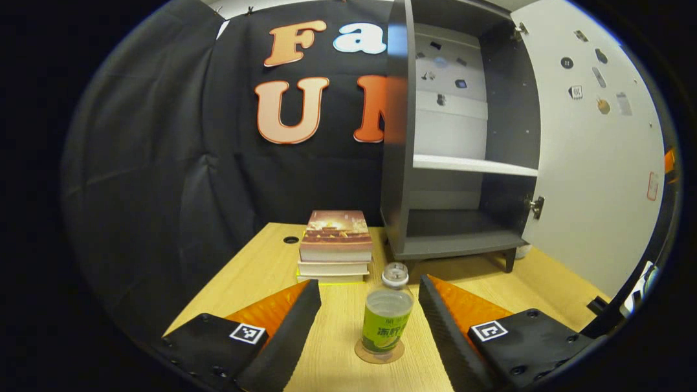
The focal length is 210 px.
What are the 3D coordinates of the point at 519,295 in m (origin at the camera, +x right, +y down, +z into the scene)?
(0.443, 0.312, 0.346)

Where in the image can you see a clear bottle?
[387,315]

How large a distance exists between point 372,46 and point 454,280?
1.06 meters

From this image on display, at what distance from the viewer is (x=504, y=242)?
410 millimetres

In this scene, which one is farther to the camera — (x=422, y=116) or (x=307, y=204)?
(x=307, y=204)

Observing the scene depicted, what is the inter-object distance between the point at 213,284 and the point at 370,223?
2.185ft

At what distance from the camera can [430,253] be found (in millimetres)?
401

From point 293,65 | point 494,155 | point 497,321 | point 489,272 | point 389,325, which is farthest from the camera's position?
point 293,65

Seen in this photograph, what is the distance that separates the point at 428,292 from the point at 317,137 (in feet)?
2.56

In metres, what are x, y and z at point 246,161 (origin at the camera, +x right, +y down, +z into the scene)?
(-0.469, -0.173, 0.851)

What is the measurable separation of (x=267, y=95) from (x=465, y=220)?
0.95 m

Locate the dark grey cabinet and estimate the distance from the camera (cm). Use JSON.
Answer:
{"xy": [459, 147], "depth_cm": 63.3}

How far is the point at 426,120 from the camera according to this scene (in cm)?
61.4

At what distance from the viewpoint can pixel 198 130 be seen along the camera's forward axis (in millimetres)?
715

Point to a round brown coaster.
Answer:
[380,358]

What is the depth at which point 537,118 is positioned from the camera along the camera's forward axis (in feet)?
1.11

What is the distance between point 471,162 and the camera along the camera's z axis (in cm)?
40.3

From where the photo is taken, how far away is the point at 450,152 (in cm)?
64.0

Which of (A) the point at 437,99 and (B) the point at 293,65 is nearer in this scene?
(A) the point at 437,99

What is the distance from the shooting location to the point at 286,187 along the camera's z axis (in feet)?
2.84
